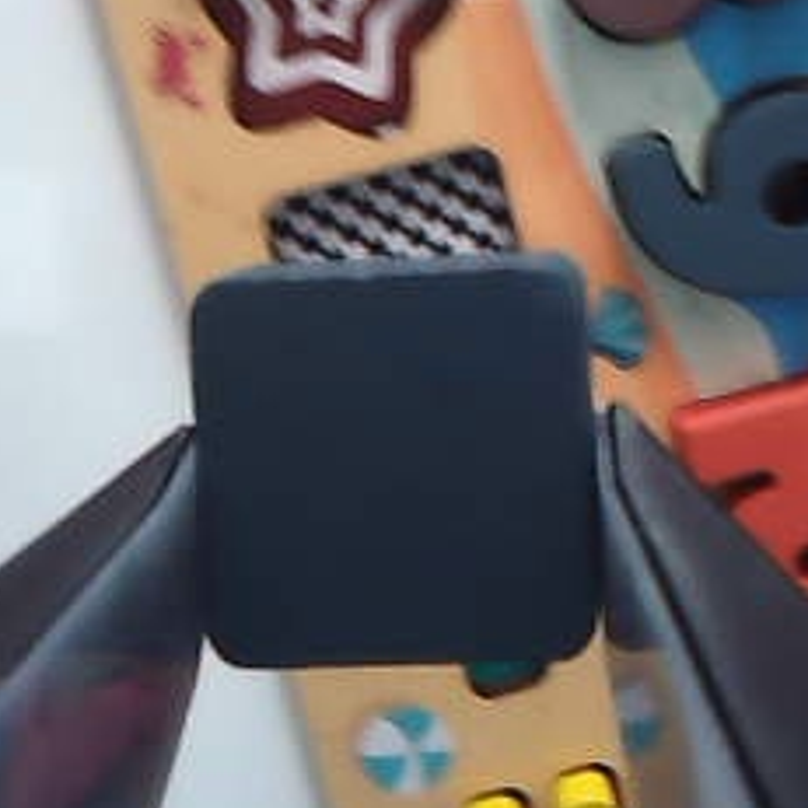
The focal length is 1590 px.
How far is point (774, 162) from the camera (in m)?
0.210
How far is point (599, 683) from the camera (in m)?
0.225
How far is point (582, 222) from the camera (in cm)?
21.6
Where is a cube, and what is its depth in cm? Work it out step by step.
Position in the image: (397, 459)
Opposite edges: (394, 265), (404, 664)
Apparent size = sqrt((404 - 394)^2 + (664 - 265)^2) = 399 px
Actual size ≈ 3.1 cm
Distance = focal length * actual size / apparent size = 1590 * 3.1 / 399 = 12.4 cm
